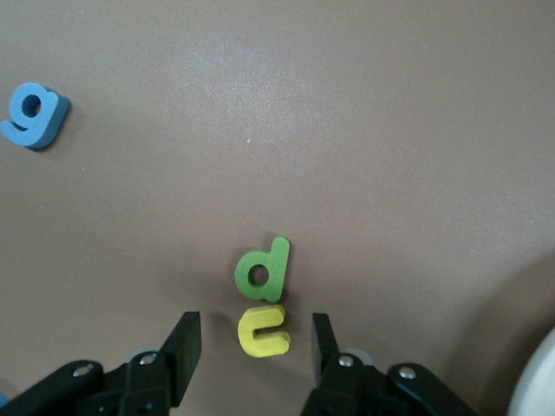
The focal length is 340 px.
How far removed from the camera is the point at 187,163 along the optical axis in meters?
0.172

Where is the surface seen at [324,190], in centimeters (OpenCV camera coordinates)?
(2.2, -1.0, 16.8)

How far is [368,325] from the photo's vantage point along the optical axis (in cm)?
16.8

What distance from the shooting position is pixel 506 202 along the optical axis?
0.161m

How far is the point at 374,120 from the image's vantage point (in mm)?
165

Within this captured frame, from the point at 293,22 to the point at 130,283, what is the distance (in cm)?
15.8

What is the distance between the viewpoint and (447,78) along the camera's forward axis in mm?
161

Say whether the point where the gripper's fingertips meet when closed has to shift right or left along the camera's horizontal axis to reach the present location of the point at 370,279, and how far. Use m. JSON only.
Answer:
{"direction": "right", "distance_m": 0.056}

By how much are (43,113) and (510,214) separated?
9.28 inches

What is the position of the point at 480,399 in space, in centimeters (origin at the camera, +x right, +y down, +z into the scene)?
(9.9, 9.3, 16.3)

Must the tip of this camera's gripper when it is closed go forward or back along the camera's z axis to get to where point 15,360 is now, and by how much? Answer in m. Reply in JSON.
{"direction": "forward", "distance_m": 0.019}

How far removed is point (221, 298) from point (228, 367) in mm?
37

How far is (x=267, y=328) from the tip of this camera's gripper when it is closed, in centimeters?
0.9

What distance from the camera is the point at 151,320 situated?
0.176 metres

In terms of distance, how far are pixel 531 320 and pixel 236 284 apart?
0.145 metres

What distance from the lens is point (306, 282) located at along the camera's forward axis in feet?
0.557

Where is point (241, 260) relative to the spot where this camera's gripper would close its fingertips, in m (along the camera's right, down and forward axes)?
(-0.008, -0.035, 0.000)

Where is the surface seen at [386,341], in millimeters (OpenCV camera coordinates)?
(53, 66, 168)

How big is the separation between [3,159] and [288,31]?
0.544 ft

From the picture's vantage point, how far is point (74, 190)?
0.579ft

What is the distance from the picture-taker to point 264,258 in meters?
0.163

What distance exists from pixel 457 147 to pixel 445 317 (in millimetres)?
84
